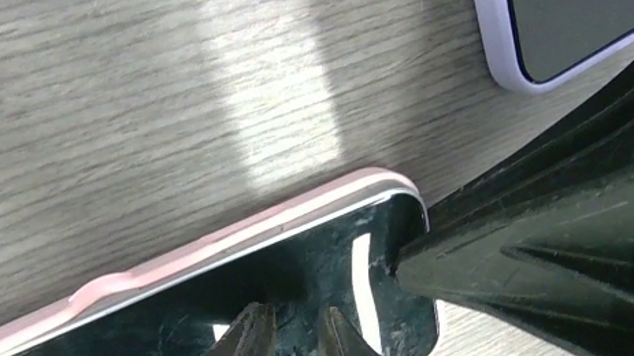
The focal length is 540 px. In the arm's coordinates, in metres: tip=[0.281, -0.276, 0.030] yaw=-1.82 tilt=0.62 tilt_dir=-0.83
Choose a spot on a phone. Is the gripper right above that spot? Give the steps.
Phone: at (103, 345)
Where the gripper would land: (282, 304)
Gap right in the image ~ -0.050 m
Gap up in the image ~ -0.003 m
Image right, in the arm's axes = (cos(yaw), sin(yaw)) = (cos(-1.82), sin(-1.82)) = (-0.247, -0.969)
Image up, in the arm's axes = (-sin(yaw), cos(yaw)) = (0.969, -0.247)
Move = gap right * image right + gap up * image up = -0.050 * (-0.247, -0.969) + (-0.003) * (0.969, -0.247) = (0.009, 0.049) m
Goal = tip + move = (0.281, -0.276) + (0.009, 0.049) = (0.290, -0.227) m
Length of the move = sqrt(0.009**2 + 0.049**2) = 0.050 m
Lined up (within 0.02 m)? 0.050 >= 0.02, so no
